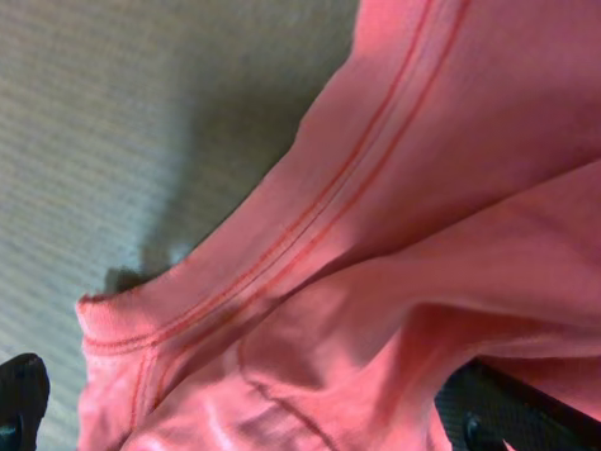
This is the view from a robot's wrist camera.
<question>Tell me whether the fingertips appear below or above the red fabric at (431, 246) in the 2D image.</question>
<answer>Below</answer>
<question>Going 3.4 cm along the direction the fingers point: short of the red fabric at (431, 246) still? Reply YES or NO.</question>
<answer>NO</answer>
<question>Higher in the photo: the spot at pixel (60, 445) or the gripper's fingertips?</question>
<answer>The gripper's fingertips</answer>
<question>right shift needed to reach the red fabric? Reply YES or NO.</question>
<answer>YES</answer>
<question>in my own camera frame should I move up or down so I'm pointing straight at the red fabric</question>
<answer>Up</answer>
